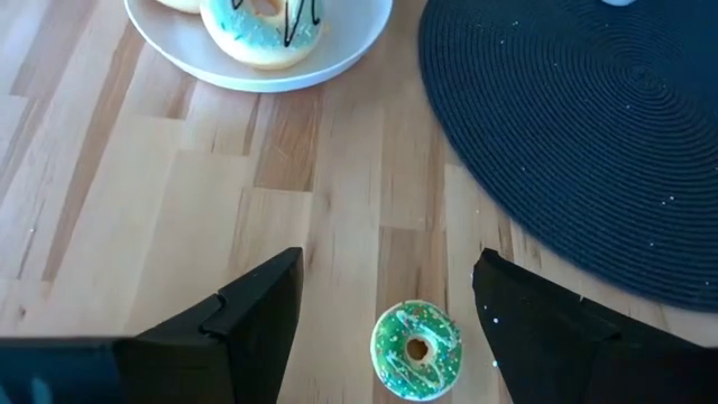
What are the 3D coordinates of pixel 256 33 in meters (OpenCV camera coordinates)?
(-0.068, -0.111, 0.234)

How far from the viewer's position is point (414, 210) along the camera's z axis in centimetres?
23.9

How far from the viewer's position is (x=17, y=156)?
223 millimetres

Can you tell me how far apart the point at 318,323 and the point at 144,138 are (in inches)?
6.50

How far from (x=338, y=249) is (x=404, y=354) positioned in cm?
7.1

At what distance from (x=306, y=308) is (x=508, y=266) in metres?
0.141

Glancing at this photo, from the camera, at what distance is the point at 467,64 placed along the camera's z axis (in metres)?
0.292

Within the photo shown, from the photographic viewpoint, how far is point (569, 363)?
6.5cm

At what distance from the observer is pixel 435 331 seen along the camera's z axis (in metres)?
0.194

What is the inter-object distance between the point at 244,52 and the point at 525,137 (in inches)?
8.15

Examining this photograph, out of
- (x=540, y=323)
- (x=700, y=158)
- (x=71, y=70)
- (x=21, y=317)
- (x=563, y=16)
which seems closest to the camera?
(x=540, y=323)

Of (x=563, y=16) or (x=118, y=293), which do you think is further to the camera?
(x=563, y=16)

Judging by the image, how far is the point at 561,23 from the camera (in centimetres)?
32.0

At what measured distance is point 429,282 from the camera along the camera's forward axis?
0.729 ft

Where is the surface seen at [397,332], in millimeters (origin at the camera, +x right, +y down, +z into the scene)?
(19, 67, 192)

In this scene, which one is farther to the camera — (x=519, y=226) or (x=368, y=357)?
(x=519, y=226)

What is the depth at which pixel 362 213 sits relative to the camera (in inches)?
9.22
